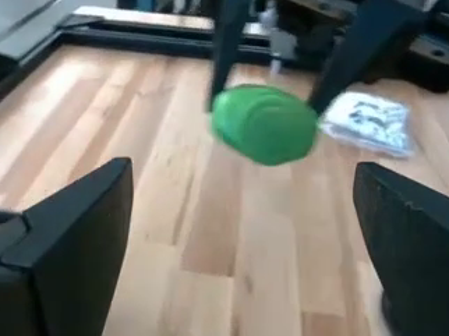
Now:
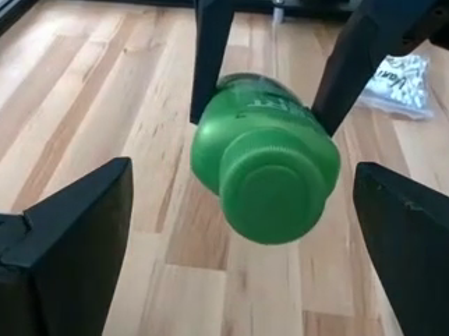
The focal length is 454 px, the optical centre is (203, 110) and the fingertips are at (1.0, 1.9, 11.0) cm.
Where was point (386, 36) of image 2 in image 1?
[357, 58]
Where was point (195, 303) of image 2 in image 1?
[207, 305]
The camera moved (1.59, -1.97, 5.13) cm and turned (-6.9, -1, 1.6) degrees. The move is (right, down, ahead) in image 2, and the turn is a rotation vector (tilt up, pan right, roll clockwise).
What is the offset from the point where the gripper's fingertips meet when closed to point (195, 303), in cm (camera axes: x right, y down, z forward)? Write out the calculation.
Same point in image 1: (207, 305)
Lens distortion: small
With the camera's turn undone = (207, 305) rotated by (6.9, 1, -1.6) degrees = (219, 243)
Parallax in y = 243 - 303 = -60 px
Pixels from centre = 243 - 110 = 133 px
Depth = (focal length × move down - pixels from centre × move ahead) / parallax = (454 × (-1.97) - 133 × 5.13) / (-60) = (-894.38 - 682.29) / (-60) = -1576.67 / (-60) = 26.3 cm
Right of the camera = (x - centre x) × depth / focal length = (195 - 203) × 26.3 / 454 = -0.5 cm
Down from the camera = (y - centre y) × depth / focal length = (303 - 110) × 26.3 / 454 = 11.2 cm
From the fingertips = (right, down, depth) - fingertips = (-0.5, 11.2, 26.3) - (1.0, 1.9, 11.0) = (-1.5, 9.3, 15.3) cm
Between the fingers? no
